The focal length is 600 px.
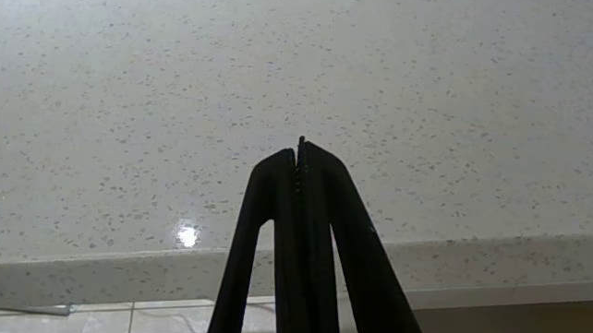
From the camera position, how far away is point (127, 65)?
0.404 metres

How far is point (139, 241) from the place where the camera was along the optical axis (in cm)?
28.1

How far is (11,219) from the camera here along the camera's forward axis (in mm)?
296

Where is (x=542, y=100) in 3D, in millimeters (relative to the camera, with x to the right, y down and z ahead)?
(141, -38, 354)

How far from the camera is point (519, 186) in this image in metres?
0.302

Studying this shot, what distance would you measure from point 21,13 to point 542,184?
0.403 metres

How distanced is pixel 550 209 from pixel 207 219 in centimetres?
16.5

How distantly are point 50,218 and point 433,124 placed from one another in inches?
8.41

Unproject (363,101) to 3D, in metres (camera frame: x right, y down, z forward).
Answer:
(0.039, -0.039, 0.361)

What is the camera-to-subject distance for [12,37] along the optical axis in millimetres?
440

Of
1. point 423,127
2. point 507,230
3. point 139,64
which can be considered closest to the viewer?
point 507,230

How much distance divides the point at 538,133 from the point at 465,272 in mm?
91

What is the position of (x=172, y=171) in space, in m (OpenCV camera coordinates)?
(-0.068, 0.002, 0.320)

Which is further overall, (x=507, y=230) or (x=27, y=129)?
(x=27, y=129)

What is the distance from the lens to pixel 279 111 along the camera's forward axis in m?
0.358

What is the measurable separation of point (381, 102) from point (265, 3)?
6.15 inches

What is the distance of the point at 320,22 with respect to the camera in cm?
43.8

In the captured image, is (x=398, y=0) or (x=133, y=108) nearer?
(x=133, y=108)

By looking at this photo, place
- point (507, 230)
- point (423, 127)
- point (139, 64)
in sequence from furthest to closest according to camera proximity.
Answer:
1. point (139, 64)
2. point (423, 127)
3. point (507, 230)

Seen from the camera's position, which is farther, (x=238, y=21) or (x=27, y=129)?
(x=238, y=21)

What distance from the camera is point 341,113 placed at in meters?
0.352

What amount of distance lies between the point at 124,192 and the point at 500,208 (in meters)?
0.189

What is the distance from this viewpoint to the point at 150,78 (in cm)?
39.1
